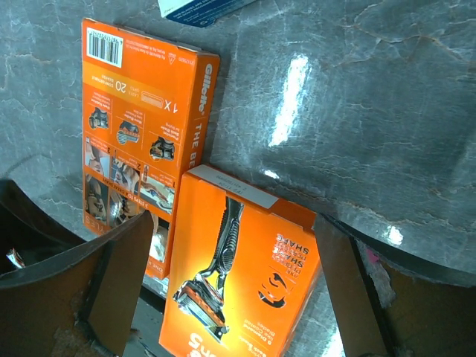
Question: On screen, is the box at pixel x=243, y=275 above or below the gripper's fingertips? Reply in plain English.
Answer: In the photo, the box at pixel x=243, y=275 is below the gripper's fingertips.

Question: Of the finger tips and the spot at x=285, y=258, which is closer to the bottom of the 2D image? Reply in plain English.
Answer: The spot at x=285, y=258 is closer to the bottom edge than the finger tips.

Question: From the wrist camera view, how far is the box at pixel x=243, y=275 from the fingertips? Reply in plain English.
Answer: The Euclidean distance from the gripper fingertips to the box at pixel x=243, y=275 is 0.059 meters.

